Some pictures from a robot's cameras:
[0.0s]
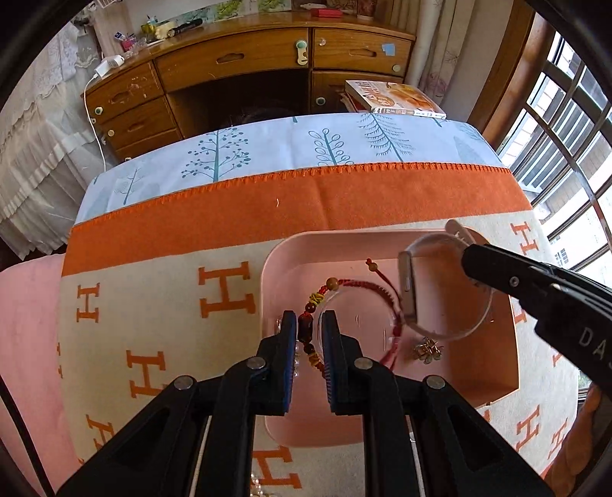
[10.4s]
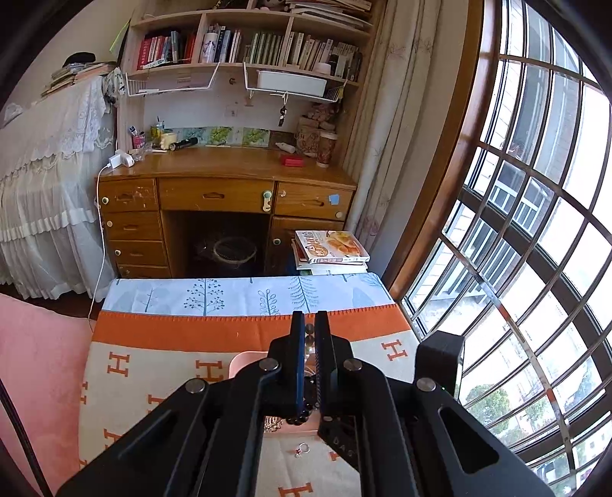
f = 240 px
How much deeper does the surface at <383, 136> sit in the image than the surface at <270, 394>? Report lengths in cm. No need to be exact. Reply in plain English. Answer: Along the depth axis, the surface at <383, 136> lies beyond the surface at <270, 394> by 74 centimeters.
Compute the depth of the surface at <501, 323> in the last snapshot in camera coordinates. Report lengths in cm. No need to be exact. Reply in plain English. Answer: The distance between the lens and the surface at <501, 323> in the last snapshot is 51 centimeters.
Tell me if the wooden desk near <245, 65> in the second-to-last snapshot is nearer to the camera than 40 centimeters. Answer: No
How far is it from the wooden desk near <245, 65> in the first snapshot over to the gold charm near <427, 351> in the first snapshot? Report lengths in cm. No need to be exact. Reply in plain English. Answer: As the crow flies, the wooden desk near <245, 65> in the first snapshot to the gold charm near <427, 351> in the first snapshot is 82 centimeters.
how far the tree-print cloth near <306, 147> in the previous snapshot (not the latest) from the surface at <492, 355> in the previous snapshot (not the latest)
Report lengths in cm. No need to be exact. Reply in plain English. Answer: The distance separating the tree-print cloth near <306, 147> in the previous snapshot (not the latest) and the surface at <492, 355> in the previous snapshot (not the latest) is roughly 27 centimeters.
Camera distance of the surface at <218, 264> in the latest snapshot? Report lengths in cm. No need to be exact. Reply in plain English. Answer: The picture puts the surface at <218, 264> in the latest snapshot at a depth of 119 centimeters.
